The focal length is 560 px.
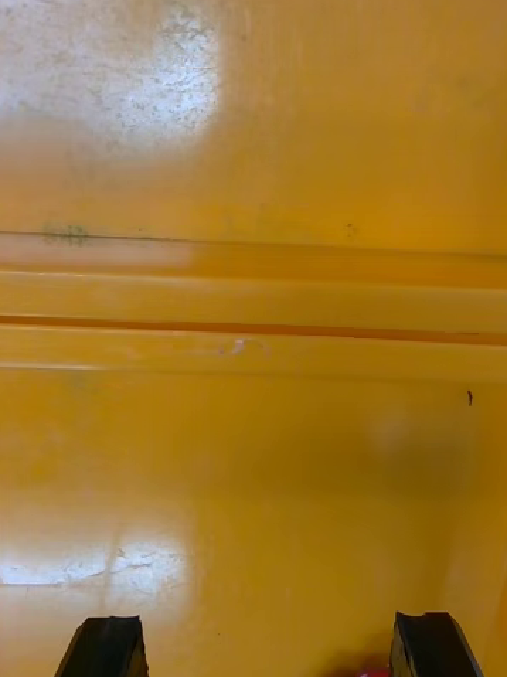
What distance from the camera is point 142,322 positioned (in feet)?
0.594

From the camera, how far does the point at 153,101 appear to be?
225 millimetres

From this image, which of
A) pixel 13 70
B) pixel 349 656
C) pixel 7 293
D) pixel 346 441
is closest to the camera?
pixel 7 293

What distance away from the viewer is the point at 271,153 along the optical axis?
23.1cm

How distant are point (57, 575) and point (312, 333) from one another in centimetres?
19.3

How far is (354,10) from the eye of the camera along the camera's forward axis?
0.719 ft

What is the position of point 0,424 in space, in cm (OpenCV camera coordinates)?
(-11.5, 3.9, 25.6)

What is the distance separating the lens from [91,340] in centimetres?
18.1

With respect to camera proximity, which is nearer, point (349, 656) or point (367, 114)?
point (367, 114)

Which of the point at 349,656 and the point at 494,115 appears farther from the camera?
the point at 349,656

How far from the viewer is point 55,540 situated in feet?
0.893

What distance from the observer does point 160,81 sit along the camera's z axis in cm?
22.3

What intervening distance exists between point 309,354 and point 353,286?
0.088 ft

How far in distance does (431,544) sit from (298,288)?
18.1 cm

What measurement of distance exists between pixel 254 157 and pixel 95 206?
68 mm

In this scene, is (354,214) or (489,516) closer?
(354,214)

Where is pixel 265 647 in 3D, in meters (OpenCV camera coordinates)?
(0.007, 0.171, 0.296)

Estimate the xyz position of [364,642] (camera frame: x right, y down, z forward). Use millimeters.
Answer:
(62, 170, 299)

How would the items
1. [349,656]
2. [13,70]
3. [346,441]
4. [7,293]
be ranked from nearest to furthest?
[7,293], [13,70], [346,441], [349,656]

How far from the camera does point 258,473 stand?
26.8 centimetres

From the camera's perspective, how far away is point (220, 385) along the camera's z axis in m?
0.256

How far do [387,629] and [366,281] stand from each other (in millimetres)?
217

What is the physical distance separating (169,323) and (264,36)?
122 mm
